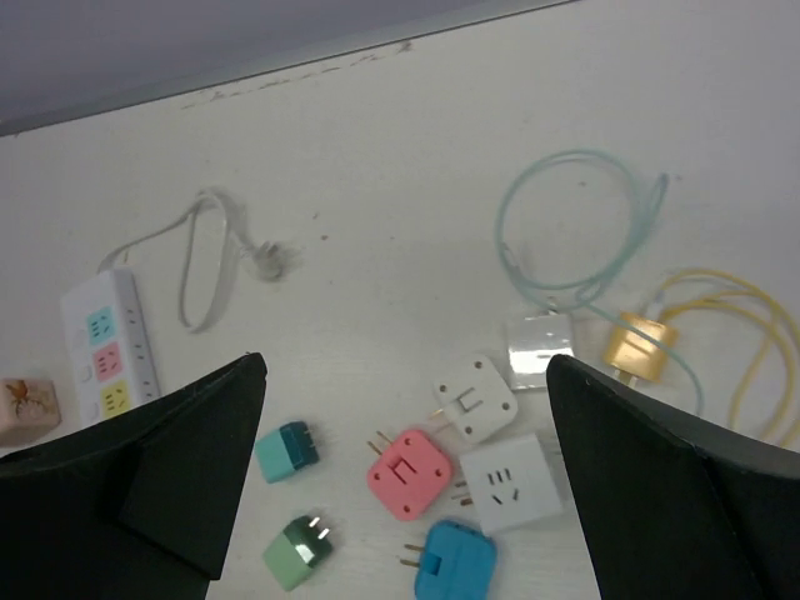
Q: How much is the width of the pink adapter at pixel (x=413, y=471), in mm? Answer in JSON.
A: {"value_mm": 66}
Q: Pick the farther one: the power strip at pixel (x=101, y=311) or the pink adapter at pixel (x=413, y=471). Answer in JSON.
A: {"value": "power strip"}
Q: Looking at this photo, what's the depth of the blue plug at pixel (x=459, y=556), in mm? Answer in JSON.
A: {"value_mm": 382}
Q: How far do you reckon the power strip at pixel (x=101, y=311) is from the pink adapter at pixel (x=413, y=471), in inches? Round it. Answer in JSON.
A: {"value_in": 15}
